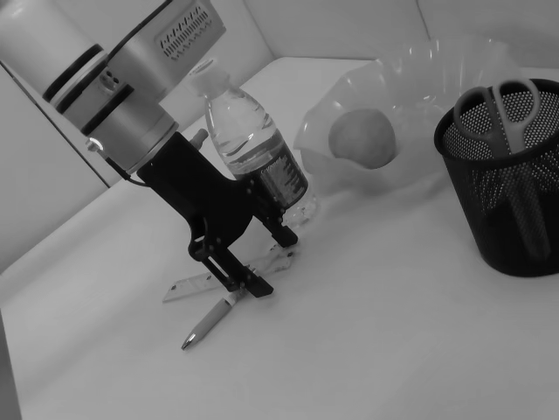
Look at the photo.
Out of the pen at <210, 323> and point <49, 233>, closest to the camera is the pen at <210, 323>.
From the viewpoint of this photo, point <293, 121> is 71.9cm away.
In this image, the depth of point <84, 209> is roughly 84.5cm.
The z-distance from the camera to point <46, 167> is 81.8cm.
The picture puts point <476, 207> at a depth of 33.7cm.
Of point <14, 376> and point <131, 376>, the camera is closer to point <131, 376>.
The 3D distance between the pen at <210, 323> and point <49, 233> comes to 48.9cm.
